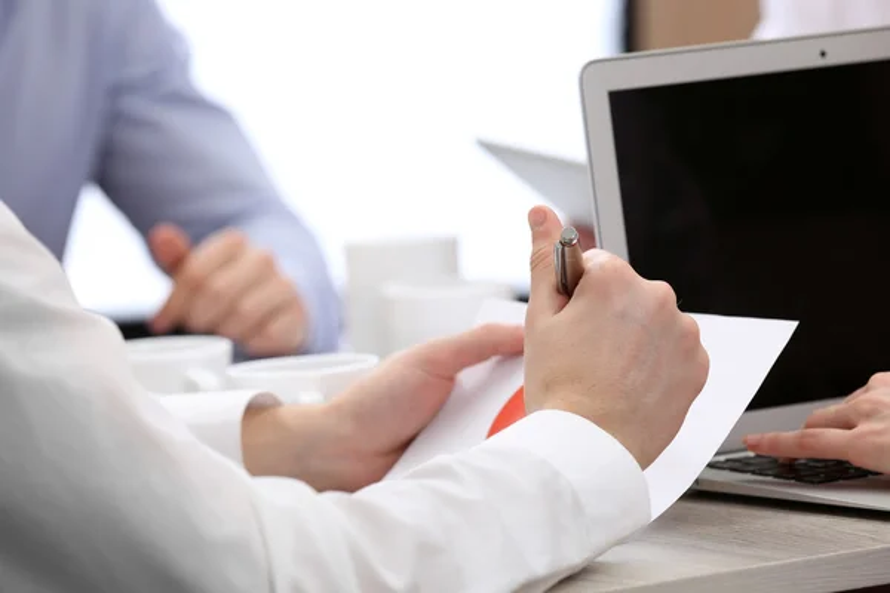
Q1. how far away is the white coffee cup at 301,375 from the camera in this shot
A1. 1.264 m

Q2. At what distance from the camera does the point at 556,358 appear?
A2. 0.992 m

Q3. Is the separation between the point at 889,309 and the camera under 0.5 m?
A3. no

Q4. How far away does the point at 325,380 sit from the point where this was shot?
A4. 1.260 m

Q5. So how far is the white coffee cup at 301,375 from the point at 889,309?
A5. 0.363 m

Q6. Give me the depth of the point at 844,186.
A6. 1.194 m

